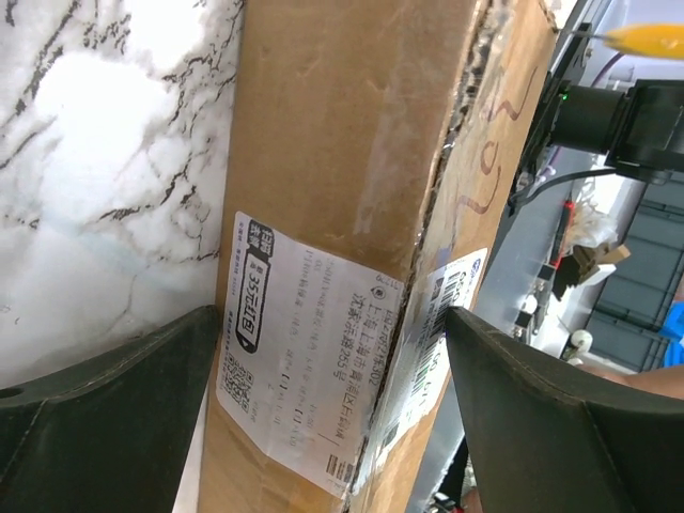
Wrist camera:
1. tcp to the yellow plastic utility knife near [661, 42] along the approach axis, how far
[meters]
0.032
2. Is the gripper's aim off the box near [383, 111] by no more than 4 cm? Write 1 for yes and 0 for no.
0
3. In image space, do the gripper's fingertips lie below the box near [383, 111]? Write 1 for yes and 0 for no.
1
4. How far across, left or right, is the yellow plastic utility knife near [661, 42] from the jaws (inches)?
right by 3.5
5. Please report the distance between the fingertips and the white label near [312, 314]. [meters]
0.029
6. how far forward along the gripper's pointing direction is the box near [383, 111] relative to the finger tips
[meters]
0.009
